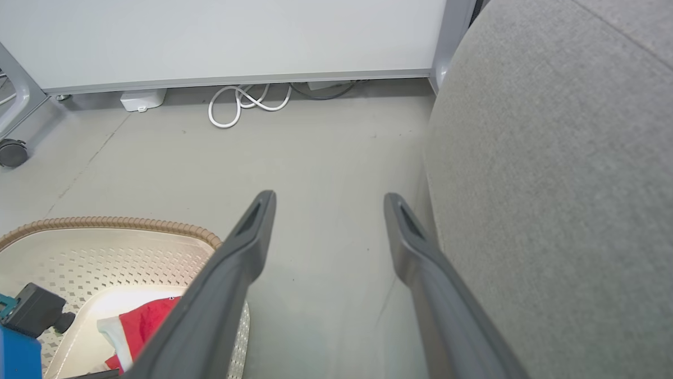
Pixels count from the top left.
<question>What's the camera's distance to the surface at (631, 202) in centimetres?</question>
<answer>10.3 cm</answer>
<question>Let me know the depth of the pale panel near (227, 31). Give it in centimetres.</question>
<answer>52.1 cm</answer>
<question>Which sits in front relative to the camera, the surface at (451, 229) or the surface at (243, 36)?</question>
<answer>the surface at (451, 229)</answer>
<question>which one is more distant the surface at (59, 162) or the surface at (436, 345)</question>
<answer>the surface at (59, 162)</answer>
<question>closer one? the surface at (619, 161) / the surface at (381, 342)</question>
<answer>the surface at (619, 161)</answer>
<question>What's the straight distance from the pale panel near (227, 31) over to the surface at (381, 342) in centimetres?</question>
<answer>59.9 cm</answer>
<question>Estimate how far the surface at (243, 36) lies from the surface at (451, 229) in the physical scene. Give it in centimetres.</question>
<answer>52.4 cm</answer>
